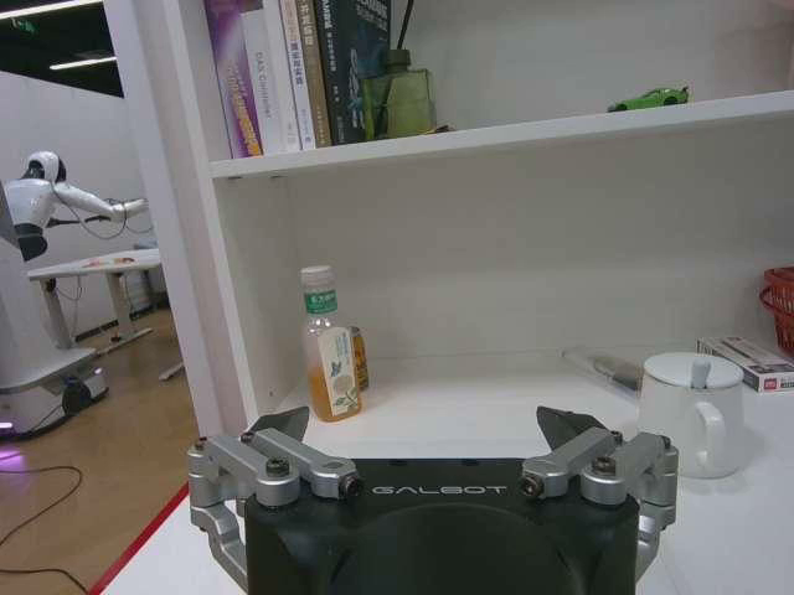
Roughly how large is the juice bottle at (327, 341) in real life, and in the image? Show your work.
Actual size ≈ 20.2 cm
Edges: (317, 267), (338, 419)
Size in pixels = √((338 - 317)² + (419 - 267)²) = 153 px
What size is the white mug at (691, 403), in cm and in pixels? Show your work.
Actual size ≈ 12.0 cm
Edges: (691, 353), (691, 476)
Size in pixels = 476 - 353 = 123 px
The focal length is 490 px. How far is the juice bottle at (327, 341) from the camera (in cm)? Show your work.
Distance = focal length · actual size / size in pixels = 490 · 20.2 / 153 = 64.7 cm
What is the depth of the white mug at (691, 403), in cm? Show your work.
Distance = focal length · actual size / size in pixels = 490 · 12.0 / 123 = 47.8 cm
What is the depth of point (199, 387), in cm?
93.1
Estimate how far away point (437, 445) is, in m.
0.565
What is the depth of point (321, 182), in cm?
79.3
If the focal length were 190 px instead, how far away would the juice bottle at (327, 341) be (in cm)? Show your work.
Distance = focal length · actual size / size in pixels = 190 · 20.2 / 153 = 25.1 cm
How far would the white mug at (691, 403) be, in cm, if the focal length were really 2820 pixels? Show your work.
Distance = focal length · actual size / size in pixels = 2820 · 12.0 / 123 = 275.1 cm
